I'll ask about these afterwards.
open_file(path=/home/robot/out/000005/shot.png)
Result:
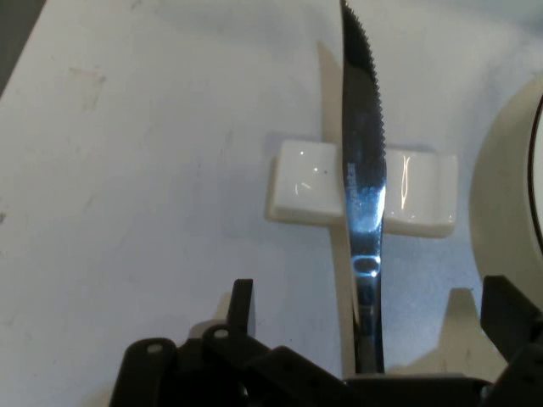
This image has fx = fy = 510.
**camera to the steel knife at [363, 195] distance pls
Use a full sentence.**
Along the camera's viewing axis, the steel knife at [363, 195] is 8.0 inches out.

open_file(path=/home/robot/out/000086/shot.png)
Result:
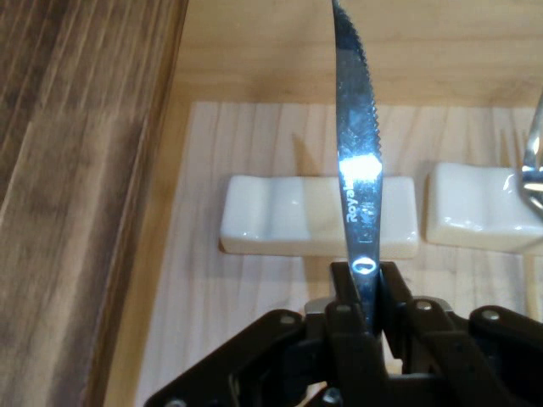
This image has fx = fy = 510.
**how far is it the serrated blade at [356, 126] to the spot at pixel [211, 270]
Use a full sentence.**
The distance of the serrated blade at [356, 126] from the spot at pixel [211, 270] is about 5.8 inches.

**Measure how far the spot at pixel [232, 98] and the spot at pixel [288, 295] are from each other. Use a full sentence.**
The vector from the spot at pixel [232, 98] to the spot at pixel [288, 295] has a length of 5.3 inches.

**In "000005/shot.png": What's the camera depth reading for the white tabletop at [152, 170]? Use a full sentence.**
The white tabletop at [152, 170] is at a depth of 9.2 inches.

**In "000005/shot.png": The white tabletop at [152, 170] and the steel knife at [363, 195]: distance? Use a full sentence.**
Between the white tabletop at [152, 170] and the steel knife at [363, 195], the distance is 3.8 inches.

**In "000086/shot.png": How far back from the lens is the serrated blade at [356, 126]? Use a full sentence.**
The serrated blade at [356, 126] appears at a camera distance of 6.9 inches.

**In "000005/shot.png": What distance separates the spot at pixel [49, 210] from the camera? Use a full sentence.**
The spot at pixel [49, 210] appears at a camera distance of 9.0 inches.

